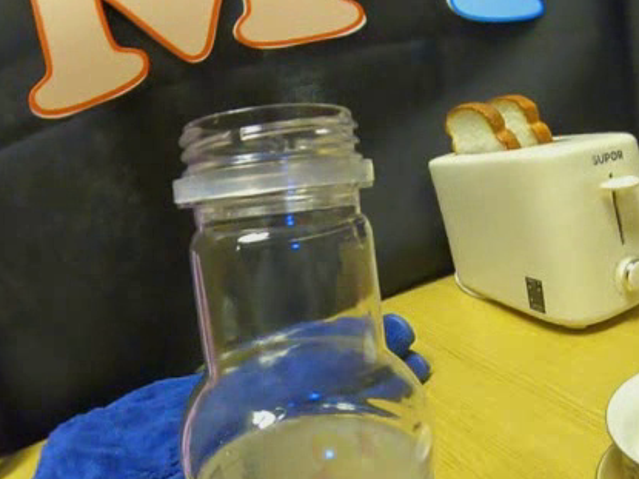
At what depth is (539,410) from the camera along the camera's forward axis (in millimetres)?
263

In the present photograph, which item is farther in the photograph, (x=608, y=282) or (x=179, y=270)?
(x=179, y=270)

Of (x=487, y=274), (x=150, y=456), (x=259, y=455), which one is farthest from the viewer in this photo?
(x=487, y=274)

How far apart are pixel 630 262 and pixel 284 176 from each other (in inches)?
13.06

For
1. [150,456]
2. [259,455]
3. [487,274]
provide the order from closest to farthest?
[259,455] < [150,456] < [487,274]

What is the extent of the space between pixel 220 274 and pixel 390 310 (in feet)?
1.433

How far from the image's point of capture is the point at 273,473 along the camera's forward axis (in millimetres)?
79

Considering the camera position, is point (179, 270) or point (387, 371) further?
point (179, 270)

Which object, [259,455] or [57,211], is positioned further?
[57,211]

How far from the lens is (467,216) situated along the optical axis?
433 millimetres

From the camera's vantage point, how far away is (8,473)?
1.218 ft

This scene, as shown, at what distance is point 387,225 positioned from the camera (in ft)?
1.755

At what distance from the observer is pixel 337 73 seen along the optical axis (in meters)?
0.500

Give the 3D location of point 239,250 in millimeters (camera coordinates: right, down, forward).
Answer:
(-14, 2, 87)

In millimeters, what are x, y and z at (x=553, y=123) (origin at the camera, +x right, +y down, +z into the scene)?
(278, -176, 547)

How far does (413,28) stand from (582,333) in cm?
40.5

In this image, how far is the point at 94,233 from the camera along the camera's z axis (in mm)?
450

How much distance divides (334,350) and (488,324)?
354 mm

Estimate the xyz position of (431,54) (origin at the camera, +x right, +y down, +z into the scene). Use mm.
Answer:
(120, -244, 514)

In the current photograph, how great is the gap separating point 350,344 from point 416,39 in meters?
0.517

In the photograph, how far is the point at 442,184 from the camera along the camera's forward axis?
46.4 cm

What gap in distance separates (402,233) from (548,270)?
0.219 meters

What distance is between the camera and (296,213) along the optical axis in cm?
8.8
